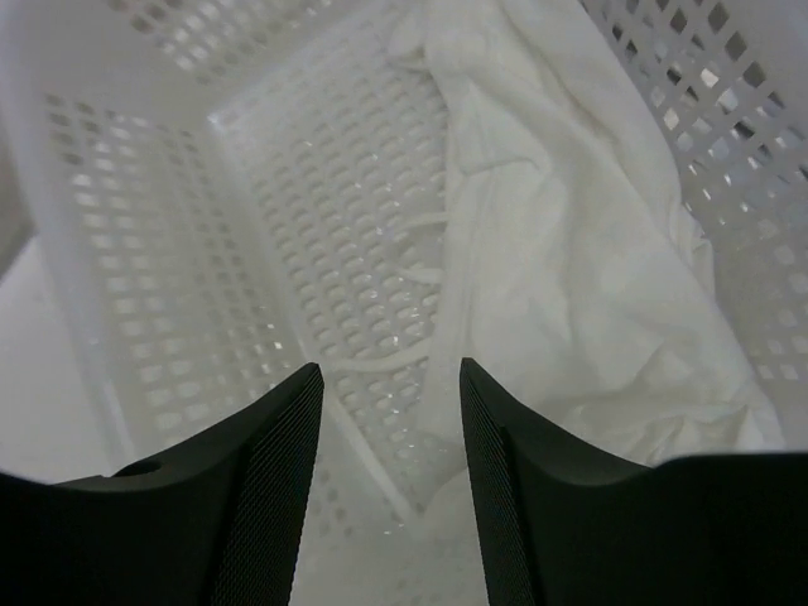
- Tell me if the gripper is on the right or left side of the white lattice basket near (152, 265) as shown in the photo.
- right
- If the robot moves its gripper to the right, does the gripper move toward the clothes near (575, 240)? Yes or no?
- yes
